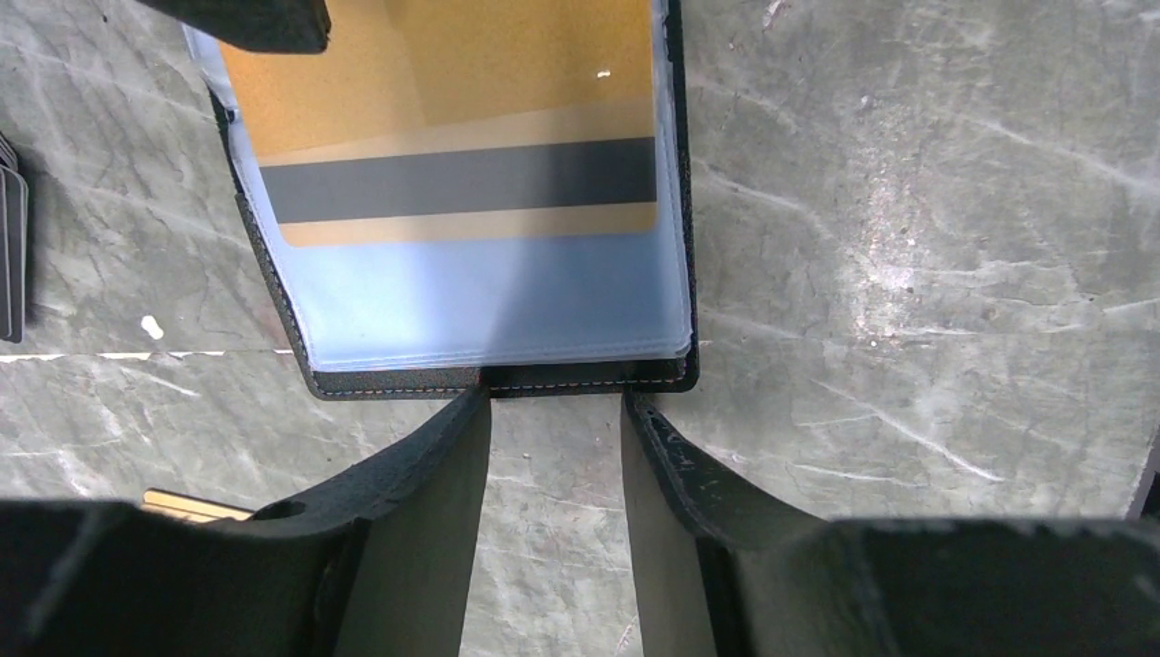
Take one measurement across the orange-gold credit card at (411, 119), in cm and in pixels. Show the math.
Physical span ≈ 8.5 cm
Endpoints: (247, 126), (653, 109)
Span in the image = sqrt((653 - 247)^2 + (126 - 109)^2) = 406 px
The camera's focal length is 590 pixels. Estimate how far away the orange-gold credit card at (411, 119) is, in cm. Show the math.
Depth = focal length * physical span / span in the image = 590 * 8.5 / 406 = 12.4 cm
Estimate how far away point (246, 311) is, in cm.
15.8
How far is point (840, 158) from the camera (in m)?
0.120
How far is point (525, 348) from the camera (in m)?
0.140
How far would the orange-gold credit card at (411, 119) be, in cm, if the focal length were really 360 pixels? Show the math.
Depth = focal length * physical span / span in the image = 360 * 8.5 / 406 = 7.5 cm
